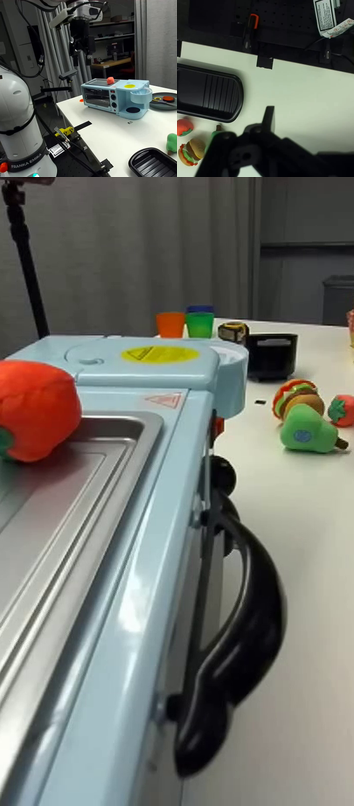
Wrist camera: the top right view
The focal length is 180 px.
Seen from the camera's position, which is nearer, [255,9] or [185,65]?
[255,9]

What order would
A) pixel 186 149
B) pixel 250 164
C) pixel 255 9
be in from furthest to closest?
pixel 186 149, pixel 255 9, pixel 250 164

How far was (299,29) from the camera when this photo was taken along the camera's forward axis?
1.700 ft

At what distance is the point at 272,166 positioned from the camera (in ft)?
0.320

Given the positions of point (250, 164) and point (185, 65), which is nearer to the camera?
point (250, 164)

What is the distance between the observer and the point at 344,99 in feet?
1.751

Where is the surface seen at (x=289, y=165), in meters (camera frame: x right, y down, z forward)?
(0.011, 0.035, 0.081)

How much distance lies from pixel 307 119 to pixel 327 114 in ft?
0.209

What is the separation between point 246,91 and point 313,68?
220mm

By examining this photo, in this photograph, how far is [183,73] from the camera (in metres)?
0.605

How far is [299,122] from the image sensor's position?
22.40 inches

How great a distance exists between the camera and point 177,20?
1.396 m

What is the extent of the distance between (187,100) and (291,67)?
35.0 centimetres

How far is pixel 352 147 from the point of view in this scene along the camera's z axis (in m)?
0.554

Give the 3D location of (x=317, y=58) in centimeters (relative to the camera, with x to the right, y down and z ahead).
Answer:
(16.0, -9.3, 53.9)

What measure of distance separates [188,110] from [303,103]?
0.357 m

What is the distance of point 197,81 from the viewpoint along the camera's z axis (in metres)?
0.603

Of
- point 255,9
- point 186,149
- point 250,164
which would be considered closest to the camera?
point 250,164

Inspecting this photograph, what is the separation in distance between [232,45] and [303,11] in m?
0.896

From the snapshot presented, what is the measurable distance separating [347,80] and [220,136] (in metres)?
0.499

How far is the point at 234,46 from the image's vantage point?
132.7 centimetres

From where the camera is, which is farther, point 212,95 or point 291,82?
point 212,95

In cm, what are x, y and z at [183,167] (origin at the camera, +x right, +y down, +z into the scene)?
(-28.2, 27.5, 66.5)
